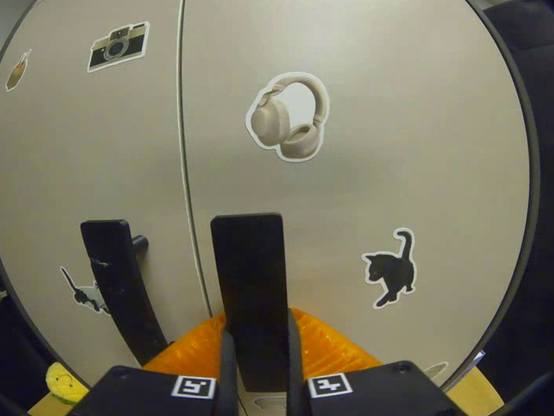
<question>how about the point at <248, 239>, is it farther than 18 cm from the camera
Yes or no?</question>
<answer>no</answer>
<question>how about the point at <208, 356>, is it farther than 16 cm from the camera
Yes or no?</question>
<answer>no</answer>
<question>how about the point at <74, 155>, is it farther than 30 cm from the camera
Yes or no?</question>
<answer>no</answer>
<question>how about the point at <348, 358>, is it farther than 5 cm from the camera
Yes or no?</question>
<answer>yes</answer>
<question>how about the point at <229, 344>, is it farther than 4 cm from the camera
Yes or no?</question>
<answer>yes</answer>
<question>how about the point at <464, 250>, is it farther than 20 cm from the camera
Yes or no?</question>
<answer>no</answer>
